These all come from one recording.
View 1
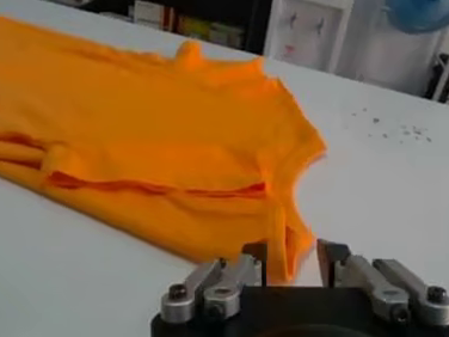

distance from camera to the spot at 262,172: 33.7 centimeters
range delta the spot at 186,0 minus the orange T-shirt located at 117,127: 149.2 centimeters
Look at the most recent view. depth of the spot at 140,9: 185.9 centimeters
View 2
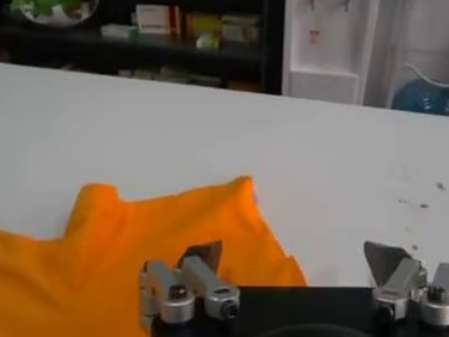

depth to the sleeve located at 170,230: 26.6 centimeters
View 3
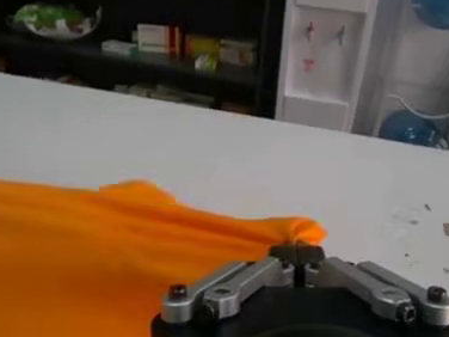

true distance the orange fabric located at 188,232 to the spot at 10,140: 24.9 centimeters
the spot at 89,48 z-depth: 173.4 centimeters
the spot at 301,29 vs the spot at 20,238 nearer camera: the spot at 20,238
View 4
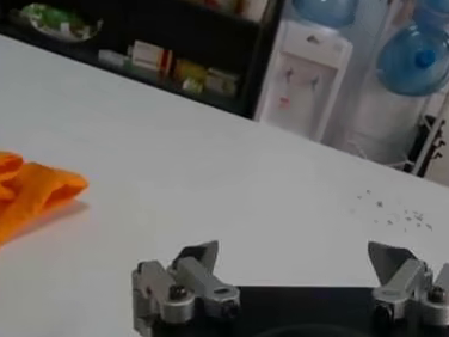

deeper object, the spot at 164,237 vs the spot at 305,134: the spot at 305,134
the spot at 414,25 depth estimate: 143.2 centimeters
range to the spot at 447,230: 49.0 centimeters
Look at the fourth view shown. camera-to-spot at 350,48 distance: 142.7 centimeters
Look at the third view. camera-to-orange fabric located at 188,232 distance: 28.8 centimeters
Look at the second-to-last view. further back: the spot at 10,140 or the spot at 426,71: the spot at 426,71
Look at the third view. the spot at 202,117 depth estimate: 48.3 centimeters
